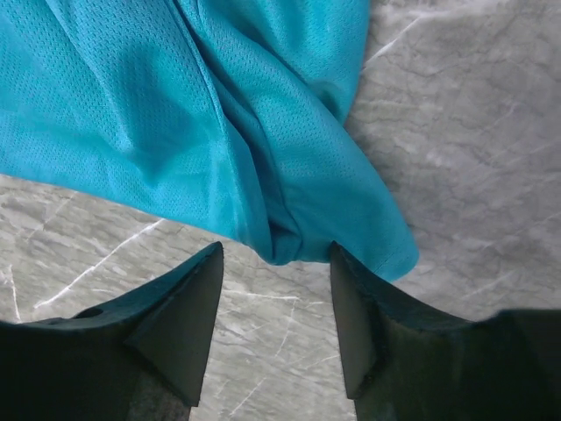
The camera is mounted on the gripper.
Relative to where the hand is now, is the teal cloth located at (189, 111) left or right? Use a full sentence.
With the gripper as reference, the teal cloth located at (189, 111) sits to the left.

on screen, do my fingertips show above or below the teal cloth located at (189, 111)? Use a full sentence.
The fingertips appear below the teal cloth located at (189, 111) in the frame.

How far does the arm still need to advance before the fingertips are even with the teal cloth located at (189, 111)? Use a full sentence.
Projected onto the approach axis, the distance from the fingertips to the teal cloth located at (189, 111) comes to 30 millimetres.

